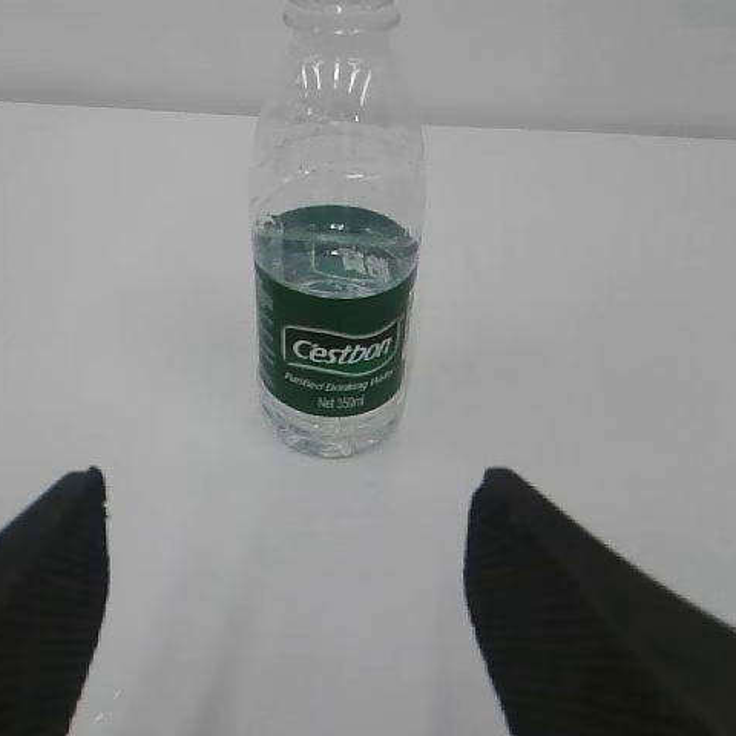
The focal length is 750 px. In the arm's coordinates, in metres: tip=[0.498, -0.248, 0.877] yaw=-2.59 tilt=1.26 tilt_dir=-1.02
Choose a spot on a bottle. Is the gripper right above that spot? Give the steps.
Bottle: at (335, 247)
Going straight down, the gripper lands: below the image
Offset right in the image ≈ 0.019 m
Offset up in the image ≈ 0.121 m
Image right, in the arm's axes = (cos(yaw), sin(yaw)) = (cos(-2.59), sin(-2.59)) = (-0.852, -0.524)
Image up, in the arm's axes = (-sin(yaw), cos(yaw)) = (0.524, -0.852)
Move = offset right * image right + offset up * image up = 0.019 * (-0.852, -0.524) + 0.121 * (0.524, -0.852) = (0.047, -0.113) m
Target = tip + move = (0.498, -0.248) + (0.047, -0.113) = (0.545, -0.361) m
Length of the move = sqrt(0.047^2 + (-0.113)^2) = 0.122 m
Lined up (within 0.02 m)? 0.122 >= 0.02, so no
